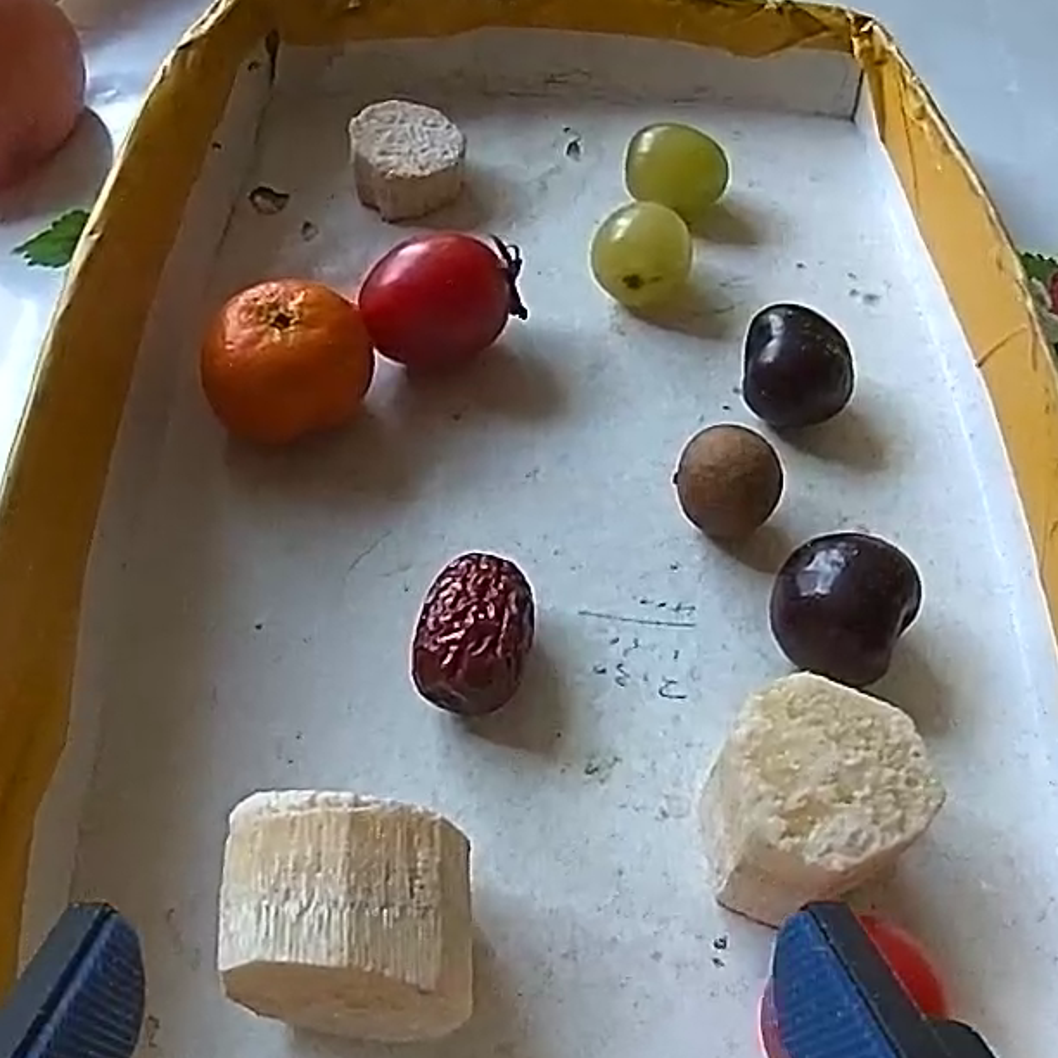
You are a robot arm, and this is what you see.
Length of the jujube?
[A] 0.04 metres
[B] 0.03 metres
B
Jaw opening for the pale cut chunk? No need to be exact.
0.04 metres
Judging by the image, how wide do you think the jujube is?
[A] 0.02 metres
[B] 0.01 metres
A
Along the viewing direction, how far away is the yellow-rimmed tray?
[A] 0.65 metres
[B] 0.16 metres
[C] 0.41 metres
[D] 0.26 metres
B
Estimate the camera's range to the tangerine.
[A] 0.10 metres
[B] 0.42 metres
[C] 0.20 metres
C
